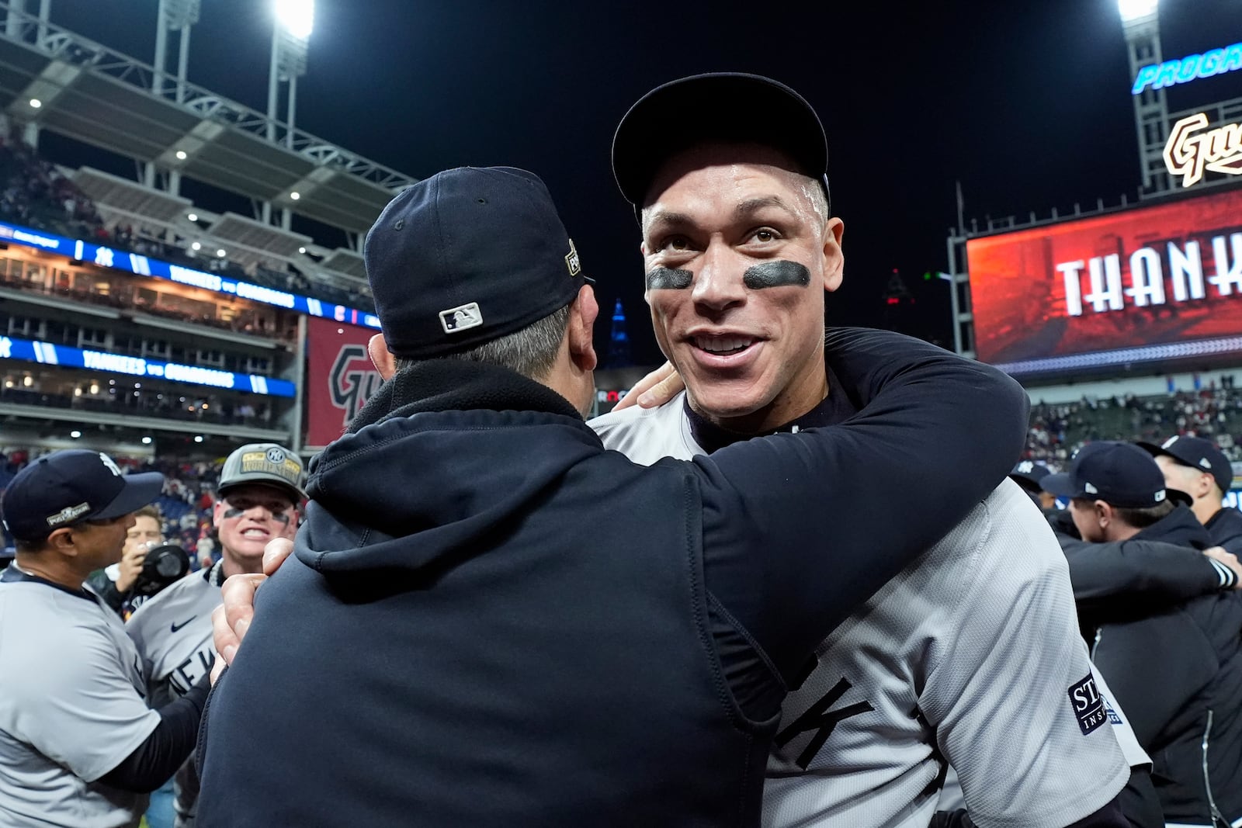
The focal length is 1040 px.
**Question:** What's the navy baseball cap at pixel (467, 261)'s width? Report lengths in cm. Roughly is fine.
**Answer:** Maybe 17 cm.

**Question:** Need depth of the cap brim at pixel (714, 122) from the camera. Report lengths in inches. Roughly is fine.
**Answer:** The camera is 41 in from the cap brim at pixel (714, 122).

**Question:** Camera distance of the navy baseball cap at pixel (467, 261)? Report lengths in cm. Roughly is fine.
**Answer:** Estimated at 88 cm.

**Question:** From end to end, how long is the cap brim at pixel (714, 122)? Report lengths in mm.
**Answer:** Looks like 206 mm.

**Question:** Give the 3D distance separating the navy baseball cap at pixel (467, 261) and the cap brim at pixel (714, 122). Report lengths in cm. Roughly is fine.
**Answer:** ~33 cm

